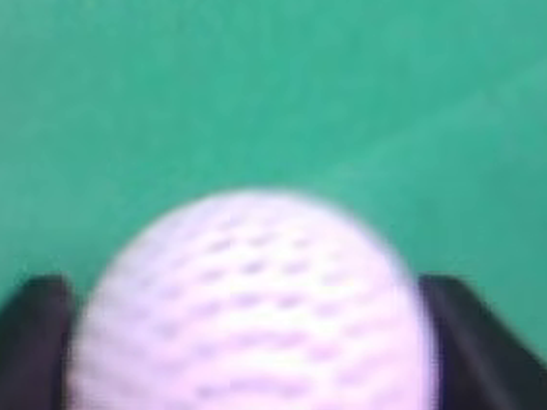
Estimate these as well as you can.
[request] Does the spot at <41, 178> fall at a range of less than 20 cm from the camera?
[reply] yes
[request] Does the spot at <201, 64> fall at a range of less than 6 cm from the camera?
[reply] no
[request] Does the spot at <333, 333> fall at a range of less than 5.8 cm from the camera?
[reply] no
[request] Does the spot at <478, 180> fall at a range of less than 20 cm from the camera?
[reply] yes
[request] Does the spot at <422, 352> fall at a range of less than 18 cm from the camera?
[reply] yes
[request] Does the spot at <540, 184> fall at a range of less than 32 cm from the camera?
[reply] yes
